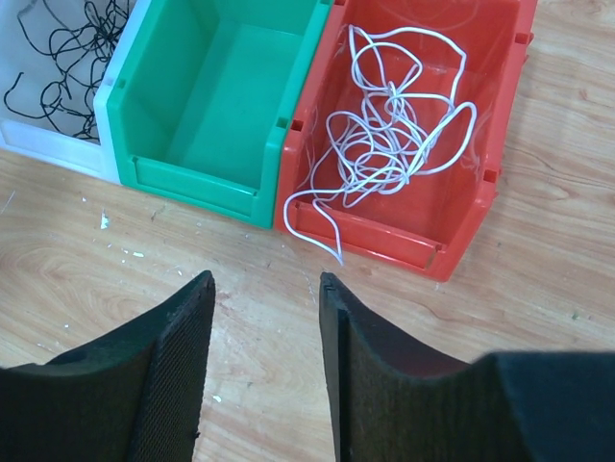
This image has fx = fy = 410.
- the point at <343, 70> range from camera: 29.3cm
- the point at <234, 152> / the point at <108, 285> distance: 14.5cm
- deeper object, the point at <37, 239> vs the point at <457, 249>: the point at <37, 239>
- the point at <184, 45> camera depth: 30.9cm
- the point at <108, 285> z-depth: 31.7cm
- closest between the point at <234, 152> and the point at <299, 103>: the point at <299, 103>
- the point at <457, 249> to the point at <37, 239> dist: 32.3cm
